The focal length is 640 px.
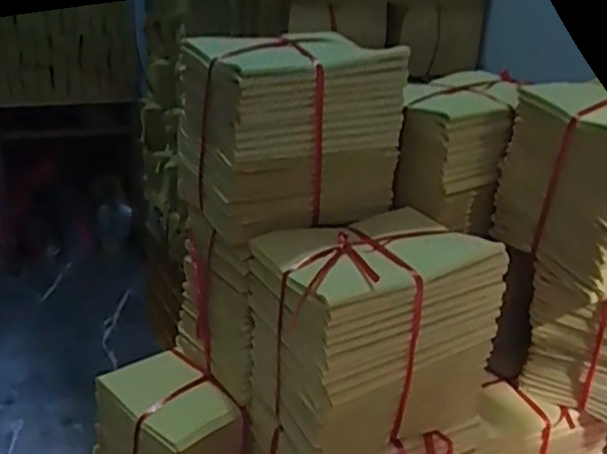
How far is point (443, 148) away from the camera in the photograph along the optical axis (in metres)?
0.528

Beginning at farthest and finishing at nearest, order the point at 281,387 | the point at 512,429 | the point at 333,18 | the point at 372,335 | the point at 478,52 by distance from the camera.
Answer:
the point at 478,52 → the point at 333,18 → the point at 512,429 → the point at 281,387 → the point at 372,335

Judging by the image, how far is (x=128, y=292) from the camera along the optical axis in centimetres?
271.5

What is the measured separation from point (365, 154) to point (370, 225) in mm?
65

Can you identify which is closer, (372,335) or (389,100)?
(372,335)

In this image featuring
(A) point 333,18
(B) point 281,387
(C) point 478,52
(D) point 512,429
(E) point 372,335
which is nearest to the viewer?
(E) point 372,335

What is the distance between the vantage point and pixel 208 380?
583mm

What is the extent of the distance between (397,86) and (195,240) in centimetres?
21.8

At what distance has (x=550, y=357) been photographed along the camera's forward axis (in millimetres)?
578

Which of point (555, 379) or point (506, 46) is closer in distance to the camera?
point (555, 379)

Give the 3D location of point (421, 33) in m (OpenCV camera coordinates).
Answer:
(0.243, -0.399, 1.311)

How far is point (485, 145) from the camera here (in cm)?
54.7

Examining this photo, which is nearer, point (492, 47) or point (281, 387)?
point (281, 387)

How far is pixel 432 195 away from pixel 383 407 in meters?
0.191

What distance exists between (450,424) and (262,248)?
20.8cm

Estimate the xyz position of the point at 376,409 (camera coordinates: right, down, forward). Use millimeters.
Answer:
(53, 133, 464)

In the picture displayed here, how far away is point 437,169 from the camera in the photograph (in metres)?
0.538

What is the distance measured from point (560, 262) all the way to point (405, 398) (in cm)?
17.6

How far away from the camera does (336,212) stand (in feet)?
1.811

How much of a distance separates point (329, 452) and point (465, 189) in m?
0.250

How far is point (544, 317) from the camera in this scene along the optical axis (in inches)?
22.18

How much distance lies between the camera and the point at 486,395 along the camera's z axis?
572 millimetres

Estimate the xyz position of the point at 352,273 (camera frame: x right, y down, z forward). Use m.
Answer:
(0.035, 0.033, 0.457)
